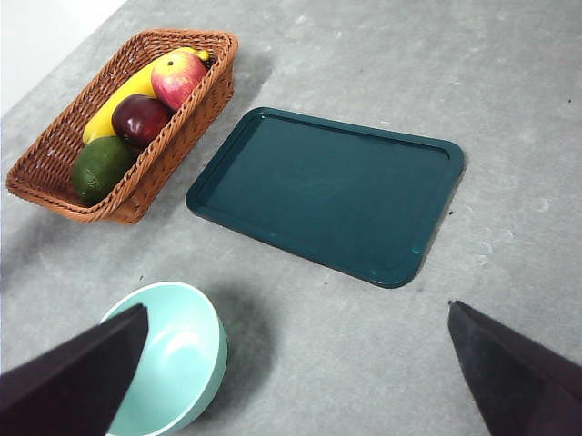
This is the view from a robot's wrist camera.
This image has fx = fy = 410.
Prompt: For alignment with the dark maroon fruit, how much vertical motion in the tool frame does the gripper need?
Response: 0.6 cm up

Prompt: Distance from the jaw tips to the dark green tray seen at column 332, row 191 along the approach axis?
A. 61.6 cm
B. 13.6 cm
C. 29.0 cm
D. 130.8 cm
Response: C.

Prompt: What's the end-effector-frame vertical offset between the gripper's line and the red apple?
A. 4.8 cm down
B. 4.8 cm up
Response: B.

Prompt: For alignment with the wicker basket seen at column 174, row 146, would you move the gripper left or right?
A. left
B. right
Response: A.

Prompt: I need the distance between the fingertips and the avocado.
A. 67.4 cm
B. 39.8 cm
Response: B.

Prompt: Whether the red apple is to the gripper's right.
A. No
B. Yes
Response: A.

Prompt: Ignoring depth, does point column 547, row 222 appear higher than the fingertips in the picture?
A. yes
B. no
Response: A.

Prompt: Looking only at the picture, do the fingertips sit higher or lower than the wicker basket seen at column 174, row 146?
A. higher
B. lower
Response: B.

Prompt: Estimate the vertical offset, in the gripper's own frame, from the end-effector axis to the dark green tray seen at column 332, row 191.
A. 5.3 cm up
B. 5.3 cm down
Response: B.

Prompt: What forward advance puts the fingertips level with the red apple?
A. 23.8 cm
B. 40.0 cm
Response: B.

